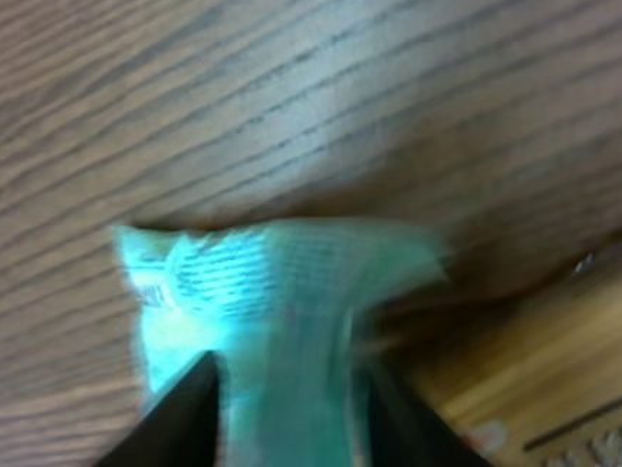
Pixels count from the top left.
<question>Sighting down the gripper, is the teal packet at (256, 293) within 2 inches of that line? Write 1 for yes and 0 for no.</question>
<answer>1</answer>
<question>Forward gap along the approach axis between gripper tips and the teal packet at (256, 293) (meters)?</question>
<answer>It's 0.064 meters.</answer>
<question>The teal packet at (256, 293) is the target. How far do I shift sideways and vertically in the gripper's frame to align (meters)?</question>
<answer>The gripper should go 0.013 meters left and 0.024 meters down.</answer>
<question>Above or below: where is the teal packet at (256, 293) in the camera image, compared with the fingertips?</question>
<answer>In the camera image, the teal packet at (256, 293) is above the fingertips.</answer>
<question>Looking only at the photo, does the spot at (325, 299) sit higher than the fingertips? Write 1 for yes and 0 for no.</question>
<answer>1.</answer>
